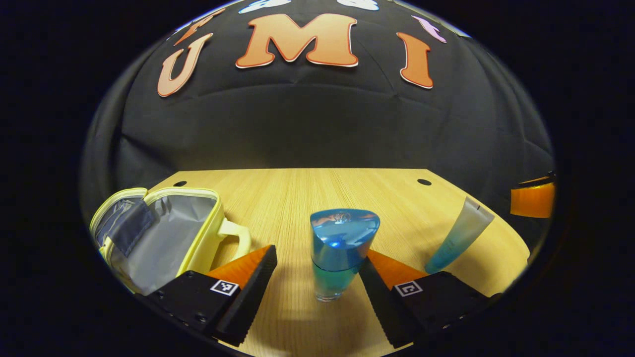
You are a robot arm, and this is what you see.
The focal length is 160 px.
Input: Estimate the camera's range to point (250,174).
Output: 50.8cm.
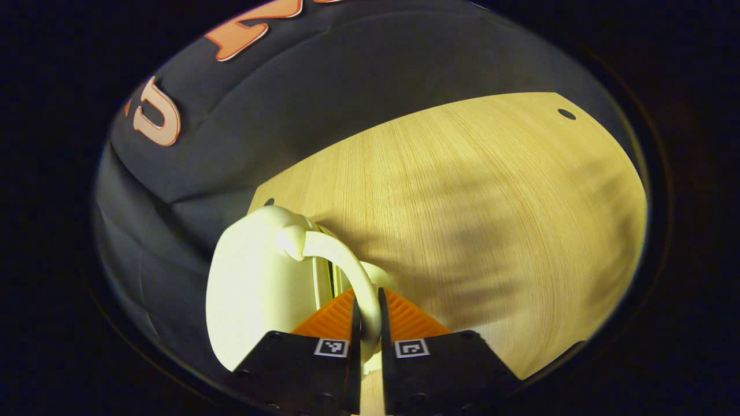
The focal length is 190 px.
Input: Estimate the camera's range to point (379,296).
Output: 12.5cm.
